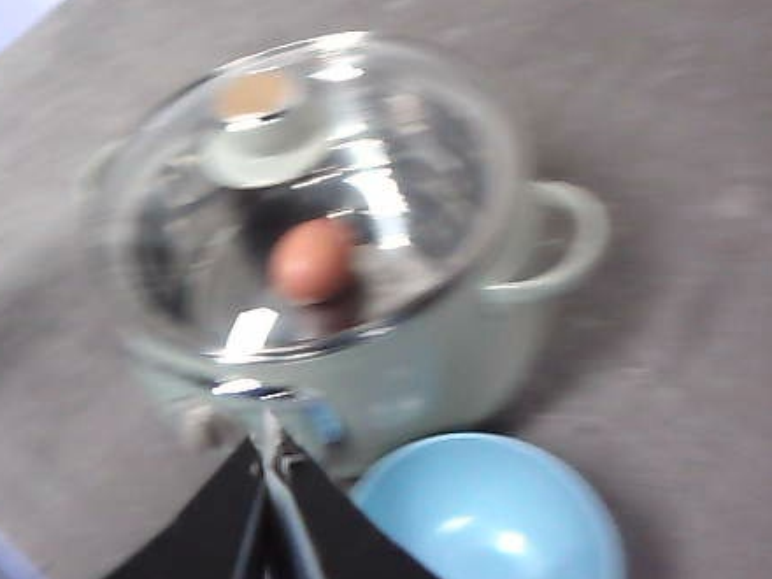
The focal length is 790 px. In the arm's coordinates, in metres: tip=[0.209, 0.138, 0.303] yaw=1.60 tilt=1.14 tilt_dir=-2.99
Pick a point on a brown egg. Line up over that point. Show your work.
Brown egg: pixel (313, 262)
Where the gripper would land: below the image
Offset right in the image ≈ -0.025 m
Offset up in the image ≈ 0.254 m
Image right, in the arm's axes = (cos(yaw), sin(yaw)) = (cos(1.60), sin(1.60)) = (-0.029, 1.000)
Image up, in the arm's axes = (-sin(yaw), cos(yaw)) = (-1.000, -0.029)
Move = offset right · image right + offset up · image up = -0.025 · (-0.029, 1.000) + 0.254 · (-1.000, -0.029) = (-0.253, -0.032) m
Goal = tip + move = (0.209, 0.138) + (-0.253, -0.032) = (-0.044, 0.106) m
Length of the move = √((-0.253)² + (-0.032)²) = 0.255 m
Lined up before moving (within 0.02 m)? 0.255 ≥ 0.02, so no
